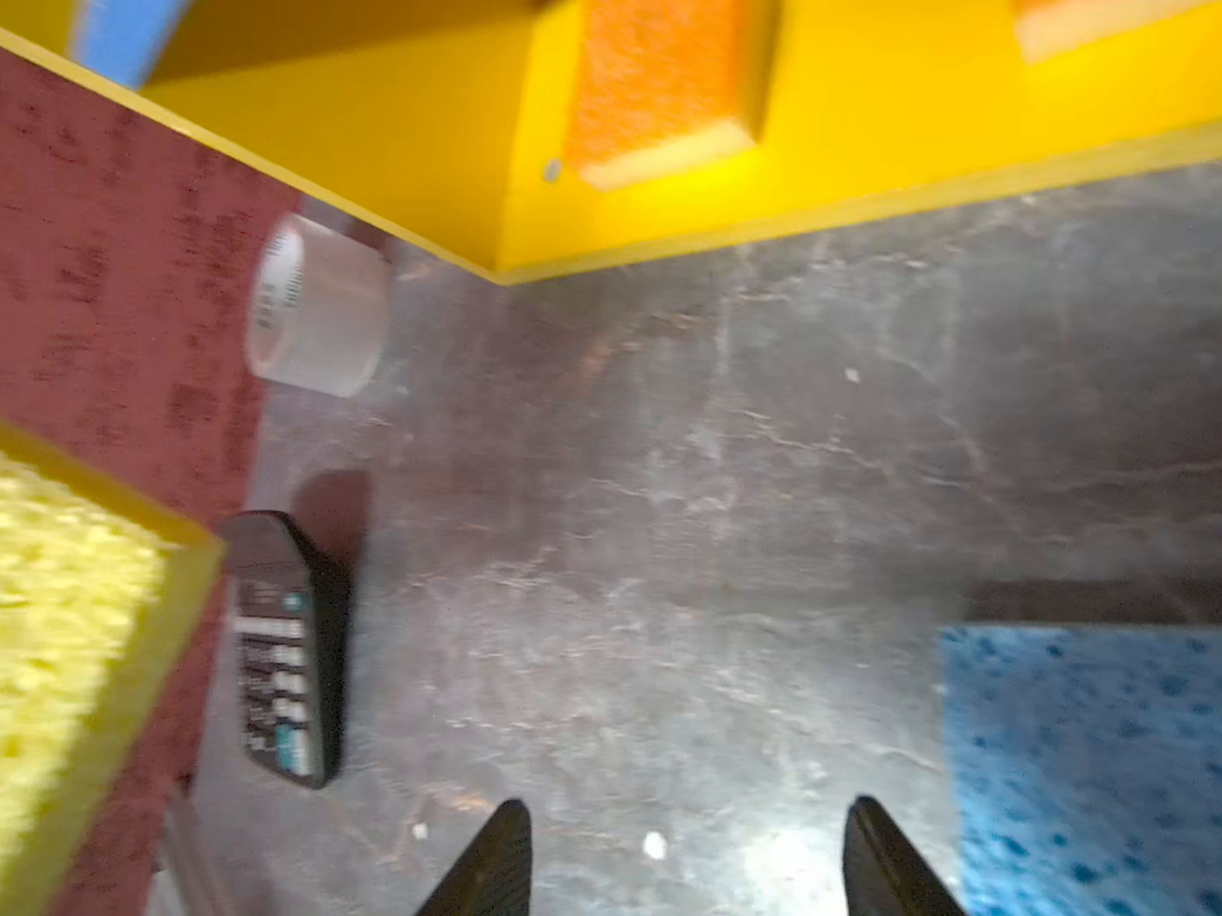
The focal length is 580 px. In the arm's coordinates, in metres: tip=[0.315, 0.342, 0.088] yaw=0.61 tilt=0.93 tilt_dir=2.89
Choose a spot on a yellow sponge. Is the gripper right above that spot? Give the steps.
Yellow sponge: pixel (36, 583)
Where the gripper would land: (855, 755)
Offset right in the picture ≈ -0.077 m
Offset up in the picture ≈ 0.039 m
Picture right, in the arm's axes = (cos(yaw), sin(yaw)) = (cos(0.61), sin(0.61)) = (0.820, 0.573)
Picture up, in the arm's axes = (-sin(yaw), cos(yaw)) = (-0.573, 0.820)
Move = offset right × picture right + offset up × picture up = -0.077 × (0.820, 0.573) + 0.039 × (-0.573, 0.820) = (-0.085, -0.012) m
Goal = tip + move = (0.315, 0.342) + (-0.085, -0.012) = (0.230, 0.330) m
Length of the move = √((-0.085)² + (-0.012)²) = 0.086 m
Lined up (within 0.02 m)? 0.086 ≥ 0.02, so no
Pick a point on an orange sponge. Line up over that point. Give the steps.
Orange sponge: pixel (674, 66)
Where the gripper would land: (855, 755)
Offset right in the picture ≈ -0.026 m
Offset up in the picture ≈ 0.179 m
Picture right, in the arm's axes = (cos(yaw), sin(yaw)) = (cos(0.61), sin(0.61)) = (0.820, 0.573)
Picture up, in the arm's axes = (-sin(yaw), cos(yaw)) = (-0.573, 0.820)
Move = offset right × picture right + offset up × picture up = -0.026 × (0.820, 0.573) + 0.179 × (-0.573, 0.820) = (-0.124, 0.132) m
Goal = tip + move = (0.315, 0.342) + (-0.124, 0.132) = (0.191, 0.474) m
Length of the move = √((-0.124)² + 0.132²) = 0.181 m
Lined up before moving (within 0.02 m)? 0.181 ≥ 0.02, so no
